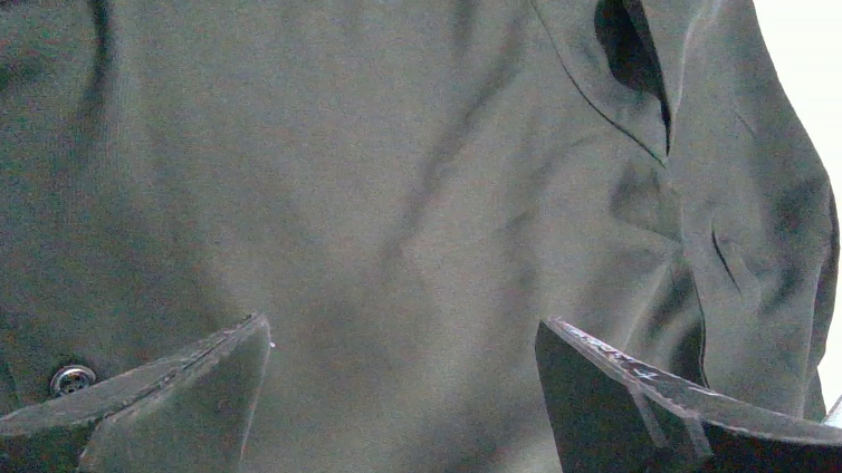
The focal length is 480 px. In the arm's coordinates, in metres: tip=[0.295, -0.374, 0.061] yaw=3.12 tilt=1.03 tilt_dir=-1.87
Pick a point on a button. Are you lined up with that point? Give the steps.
Button: pixel (76, 376)
Spot straight below the gripper: (357, 330)
Error right in the image ≈ -0.094 m
Error up in the image ≈ -0.015 m
Image right, in the arm's axes = (cos(yaw), sin(yaw)) = (cos(3.12), sin(3.12)) = (-1.000, 0.022)
Image up, in the arm's axes = (-sin(yaw), cos(yaw)) = (-0.022, -1.000)
Move = error right × image right + error up × image up = -0.094 × (-1.000, 0.022) + (-0.015) × (-0.022, -1.000) = (0.094, 0.013) m
Goal = tip + move = (0.295, -0.374) + (0.094, 0.013) = (0.389, -0.361) m
Distance to move = √(0.094² + 0.013²) = 0.095 m
Lined up (within 0.02 m)? 0.095 ≥ 0.02, so no
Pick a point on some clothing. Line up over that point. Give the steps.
Clothing: pixel (411, 175)
Spot straight below the gripper: (357, 330)
Error right in the image ≈ 0.022 m
Error up in the image ≈ 0.063 m
Image right, in the arm's axes = (cos(yaw), sin(yaw)) = (cos(3.12), sin(3.12)) = (-1.000, 0.022)
Image up, in the arm's axes = (-sin(yaw), cos(yaw)) = (-0.022, -1.000)
Move = error right × image right + error up × image up = 0.022 × (-1.000, 0.022) + 0.063 × (-0.022, -1.000) = (-0.023, -0.063) m
Goal = tip + move = (0.295, -0.374) + (-0.023, -0.063) = (0.272, -0.437) m
Distance to move = √((-0.023)² + (-0.063)²) = 0.067 m
Lined up before moving (within 0.02 m)? 0.067 ≥ 0.02, so no
